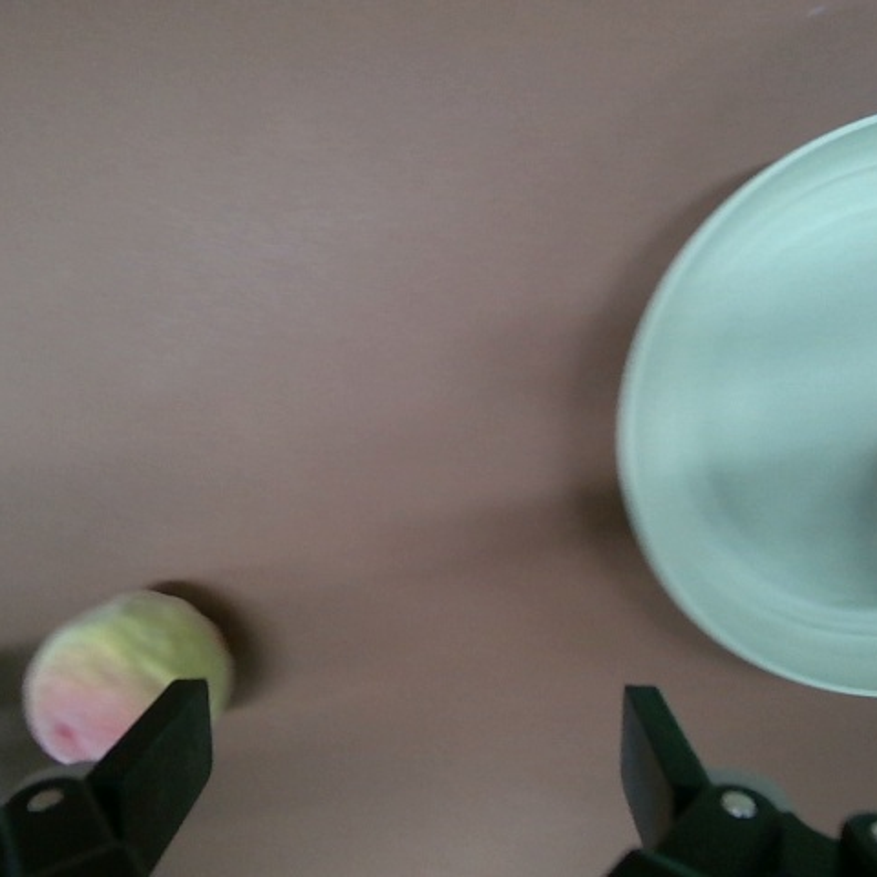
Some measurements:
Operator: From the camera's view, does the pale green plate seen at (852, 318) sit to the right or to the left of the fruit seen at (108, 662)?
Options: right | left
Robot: right
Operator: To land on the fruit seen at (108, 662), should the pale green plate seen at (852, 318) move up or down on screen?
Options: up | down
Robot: down
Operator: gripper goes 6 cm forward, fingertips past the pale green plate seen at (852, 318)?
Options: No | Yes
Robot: No
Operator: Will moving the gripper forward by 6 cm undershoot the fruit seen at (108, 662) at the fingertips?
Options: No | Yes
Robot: Yes
